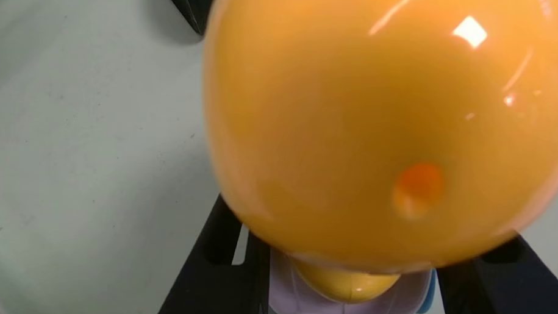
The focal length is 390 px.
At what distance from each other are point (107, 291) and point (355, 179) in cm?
11.2

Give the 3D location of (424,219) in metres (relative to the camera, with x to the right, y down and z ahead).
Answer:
(0.025, 0.011, 0.066)

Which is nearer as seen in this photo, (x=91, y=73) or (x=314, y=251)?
(x=314, y=251)

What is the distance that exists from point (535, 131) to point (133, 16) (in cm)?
16.9

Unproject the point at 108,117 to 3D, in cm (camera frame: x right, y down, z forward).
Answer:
(-6.8, -1.6, 16.3)

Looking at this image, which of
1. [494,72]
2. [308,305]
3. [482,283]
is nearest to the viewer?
[494,72]

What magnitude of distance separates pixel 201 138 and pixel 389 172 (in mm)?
105

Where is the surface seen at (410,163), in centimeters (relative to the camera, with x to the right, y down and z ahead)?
(2.2, 0.1, 6.3)

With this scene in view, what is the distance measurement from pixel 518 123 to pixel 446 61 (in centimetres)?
1.7

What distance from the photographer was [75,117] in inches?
6.46

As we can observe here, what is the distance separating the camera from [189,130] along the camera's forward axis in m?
0.159

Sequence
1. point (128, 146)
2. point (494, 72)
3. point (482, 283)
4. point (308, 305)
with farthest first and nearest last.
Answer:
point (128, 146)
point (308, 305)
point (482, 283)
point (494, 72)

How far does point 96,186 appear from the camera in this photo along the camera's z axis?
0.153 metres

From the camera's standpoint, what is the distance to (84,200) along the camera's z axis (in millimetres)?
152

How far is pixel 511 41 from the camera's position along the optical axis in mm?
60

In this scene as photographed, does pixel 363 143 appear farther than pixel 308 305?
No

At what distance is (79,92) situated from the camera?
168mm

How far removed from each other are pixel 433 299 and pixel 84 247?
0.400 feet

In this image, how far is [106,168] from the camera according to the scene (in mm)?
156

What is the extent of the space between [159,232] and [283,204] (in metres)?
0.087

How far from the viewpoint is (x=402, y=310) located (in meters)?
0.113

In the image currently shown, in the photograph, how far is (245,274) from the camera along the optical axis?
0.293 ft
